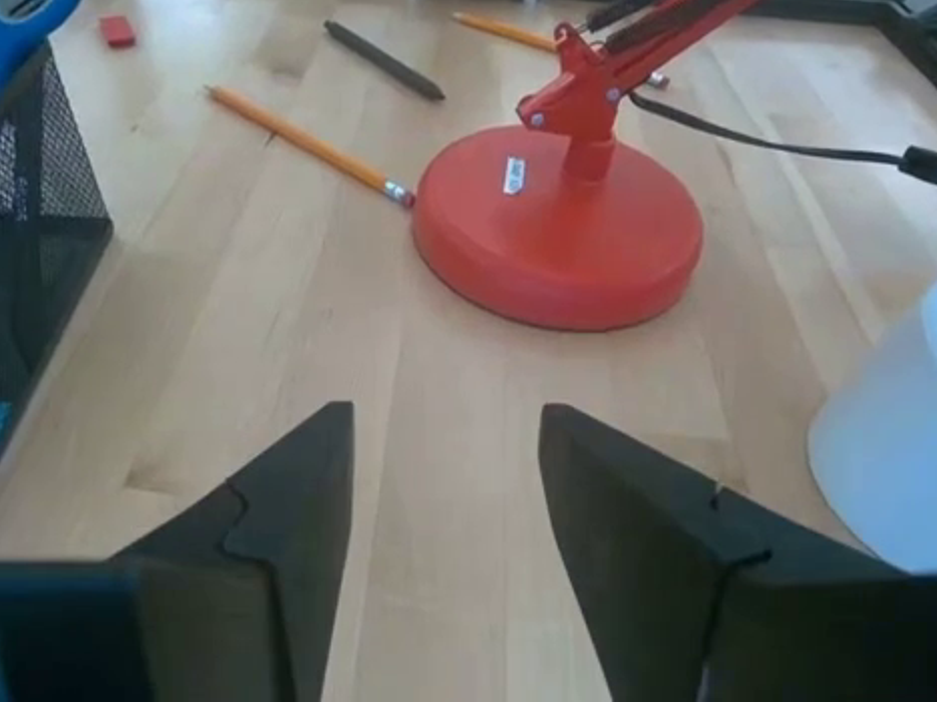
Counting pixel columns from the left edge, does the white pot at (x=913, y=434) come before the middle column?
No.
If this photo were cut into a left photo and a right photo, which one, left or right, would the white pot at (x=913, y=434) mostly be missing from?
Left.
